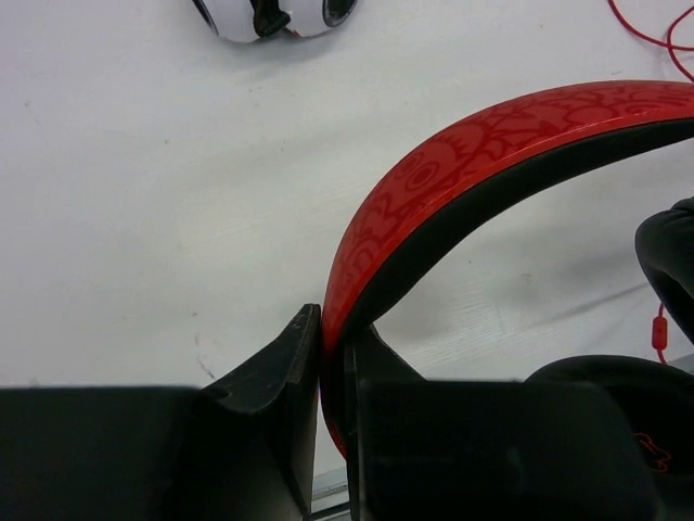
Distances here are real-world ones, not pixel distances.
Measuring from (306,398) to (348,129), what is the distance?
12.46 inches

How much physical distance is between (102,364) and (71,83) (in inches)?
9.73

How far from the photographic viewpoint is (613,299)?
388mm

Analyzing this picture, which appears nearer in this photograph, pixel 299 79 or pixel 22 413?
pixel 22 413

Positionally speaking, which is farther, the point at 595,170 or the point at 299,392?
the point at 595,170

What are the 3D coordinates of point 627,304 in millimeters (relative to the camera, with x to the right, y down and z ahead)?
(257, 36, 388)

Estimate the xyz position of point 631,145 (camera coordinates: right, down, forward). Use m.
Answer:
(0.060, -0.026, 0.089)

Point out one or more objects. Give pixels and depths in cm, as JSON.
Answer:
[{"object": "patterned red headband", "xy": [455, 141], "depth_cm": 10.4}]

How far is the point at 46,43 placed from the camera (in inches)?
14.35

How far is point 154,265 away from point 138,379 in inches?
3.99

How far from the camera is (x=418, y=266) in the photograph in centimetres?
10.4

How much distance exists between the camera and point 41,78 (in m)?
0.365

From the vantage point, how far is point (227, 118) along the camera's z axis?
37.2 centimetres

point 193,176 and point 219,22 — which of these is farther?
point 193,176

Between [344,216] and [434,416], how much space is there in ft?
1.145

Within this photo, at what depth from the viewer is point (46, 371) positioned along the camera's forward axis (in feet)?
1.202

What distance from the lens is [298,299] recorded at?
0.376m

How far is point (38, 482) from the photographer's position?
3.0cm
